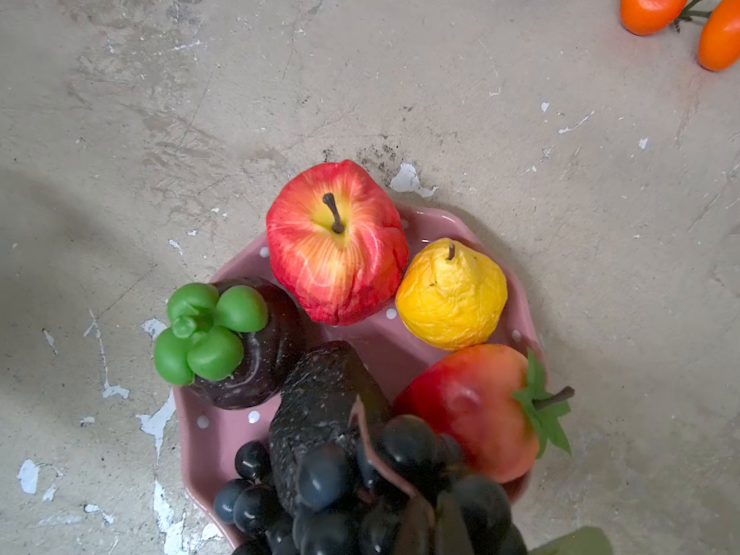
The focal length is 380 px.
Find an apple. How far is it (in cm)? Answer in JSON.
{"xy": [335, 234], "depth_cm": 16.2}
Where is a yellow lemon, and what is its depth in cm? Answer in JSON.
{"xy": [454, 288], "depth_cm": 16.8}
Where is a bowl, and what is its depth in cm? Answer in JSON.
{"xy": [213, 429], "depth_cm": 20.3}
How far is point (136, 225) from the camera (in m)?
0.246
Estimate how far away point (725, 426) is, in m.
0.217
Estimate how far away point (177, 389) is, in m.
0.197
